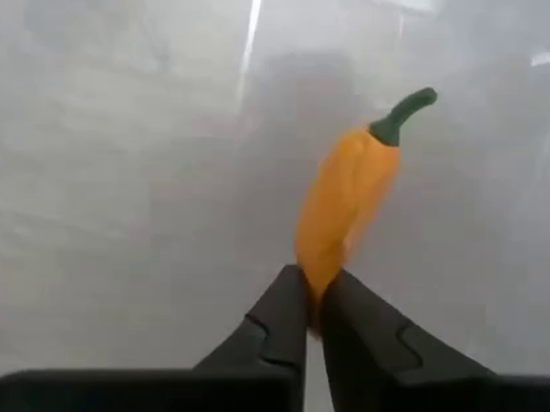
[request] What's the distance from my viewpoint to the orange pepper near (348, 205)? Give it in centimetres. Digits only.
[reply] 9.2
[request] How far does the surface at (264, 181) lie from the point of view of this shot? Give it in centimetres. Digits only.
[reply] 13.3
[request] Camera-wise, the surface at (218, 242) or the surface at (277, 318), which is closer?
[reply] surface at (277, 318)
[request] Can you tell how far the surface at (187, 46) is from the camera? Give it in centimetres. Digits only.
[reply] 12.4
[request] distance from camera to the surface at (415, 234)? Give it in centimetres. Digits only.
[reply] 13.5
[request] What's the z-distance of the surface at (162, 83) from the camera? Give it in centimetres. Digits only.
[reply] 12.7
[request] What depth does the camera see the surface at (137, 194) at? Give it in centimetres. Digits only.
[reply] 13.6
